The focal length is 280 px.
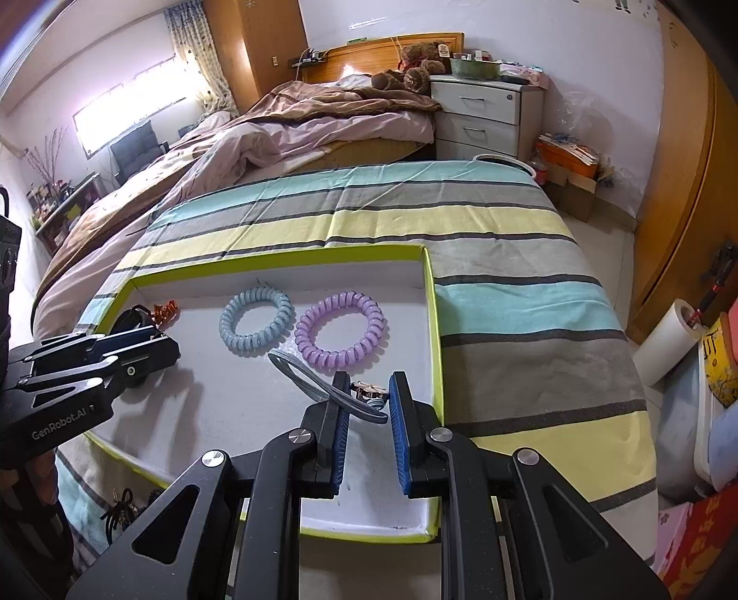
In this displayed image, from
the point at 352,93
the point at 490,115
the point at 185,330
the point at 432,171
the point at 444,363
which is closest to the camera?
the point at 444,363

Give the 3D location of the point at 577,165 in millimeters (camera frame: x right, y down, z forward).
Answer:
(918, -632, 862)

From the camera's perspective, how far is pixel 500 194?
25.7 cm

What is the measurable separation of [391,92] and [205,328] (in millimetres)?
1277

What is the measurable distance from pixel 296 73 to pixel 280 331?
2.563 meters

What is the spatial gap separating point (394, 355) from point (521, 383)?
73mm

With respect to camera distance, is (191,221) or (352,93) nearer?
(191,221)

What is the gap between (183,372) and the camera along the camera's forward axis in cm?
16.7

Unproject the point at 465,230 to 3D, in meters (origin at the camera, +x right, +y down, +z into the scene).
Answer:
(0.083, -0.067, 0.223)

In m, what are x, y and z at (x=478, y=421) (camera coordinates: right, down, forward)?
(0.055, 0.055, 0.125)

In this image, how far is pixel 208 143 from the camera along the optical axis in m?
1.171

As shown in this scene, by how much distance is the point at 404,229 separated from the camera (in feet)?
0.777

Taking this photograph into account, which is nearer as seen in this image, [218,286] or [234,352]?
[234,352]

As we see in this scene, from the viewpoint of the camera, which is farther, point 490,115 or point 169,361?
point 490,115

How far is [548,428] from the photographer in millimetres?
113

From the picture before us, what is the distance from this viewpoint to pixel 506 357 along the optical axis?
0.144m

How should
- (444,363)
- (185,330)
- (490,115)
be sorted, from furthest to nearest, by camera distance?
(490,115) > (185,330) > (444,363)

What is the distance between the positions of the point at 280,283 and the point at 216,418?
103 millimetres

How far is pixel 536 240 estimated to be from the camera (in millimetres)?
204

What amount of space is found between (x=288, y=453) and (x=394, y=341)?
102 millimetres

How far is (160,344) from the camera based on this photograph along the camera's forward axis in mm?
152

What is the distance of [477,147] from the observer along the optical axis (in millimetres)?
987

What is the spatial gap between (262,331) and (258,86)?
2464 mm
